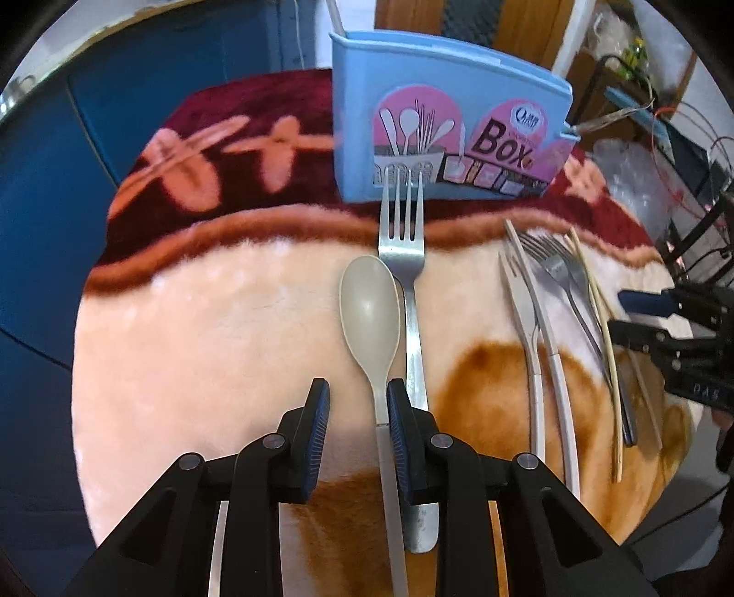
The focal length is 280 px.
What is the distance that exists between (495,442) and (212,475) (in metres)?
0.120

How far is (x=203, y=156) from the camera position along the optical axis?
0.190 m

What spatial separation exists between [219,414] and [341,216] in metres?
0.128

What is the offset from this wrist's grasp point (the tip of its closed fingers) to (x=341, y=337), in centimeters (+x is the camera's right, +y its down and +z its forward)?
(-0.9, -2.4, 0.1)

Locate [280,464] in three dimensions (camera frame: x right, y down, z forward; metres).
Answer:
(-0.023, 0.043, 0.071)

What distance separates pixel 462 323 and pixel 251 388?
0.108 m

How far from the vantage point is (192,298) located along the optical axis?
136mm

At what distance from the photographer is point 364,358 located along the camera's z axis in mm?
125

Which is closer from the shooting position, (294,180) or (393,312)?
(393,312)

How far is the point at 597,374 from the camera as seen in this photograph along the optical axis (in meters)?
0.130

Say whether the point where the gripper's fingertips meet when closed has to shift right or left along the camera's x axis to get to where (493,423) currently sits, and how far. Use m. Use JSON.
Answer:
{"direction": "right", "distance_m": 0.064}

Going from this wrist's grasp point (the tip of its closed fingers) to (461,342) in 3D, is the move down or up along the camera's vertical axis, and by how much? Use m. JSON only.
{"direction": "up", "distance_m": 0.021}

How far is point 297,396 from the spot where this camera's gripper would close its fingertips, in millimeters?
30

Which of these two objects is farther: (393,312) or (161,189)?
(161,189)

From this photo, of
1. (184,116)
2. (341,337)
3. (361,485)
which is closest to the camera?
(361,485)

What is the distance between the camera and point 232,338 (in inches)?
5.04

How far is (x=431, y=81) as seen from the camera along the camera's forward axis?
101 millimetres

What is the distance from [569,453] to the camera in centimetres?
10.5

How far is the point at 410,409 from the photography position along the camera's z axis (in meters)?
0.095

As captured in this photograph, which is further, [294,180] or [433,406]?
[294,180]

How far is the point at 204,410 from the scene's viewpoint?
0.113 meters

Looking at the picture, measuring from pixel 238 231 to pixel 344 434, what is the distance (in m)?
0.129

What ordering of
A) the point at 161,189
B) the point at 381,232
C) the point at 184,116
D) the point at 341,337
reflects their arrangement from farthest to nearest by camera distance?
the point at 184,116
the point at 161,189
the point at 381,232
the point at 341,337

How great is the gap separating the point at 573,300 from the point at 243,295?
203 millimetres

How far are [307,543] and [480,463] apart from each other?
8.6 centimetres

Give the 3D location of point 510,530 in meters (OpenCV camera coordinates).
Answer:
(0.040, 0.058, 0.051)

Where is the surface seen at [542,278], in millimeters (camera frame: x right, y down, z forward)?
(117, -23, 155)
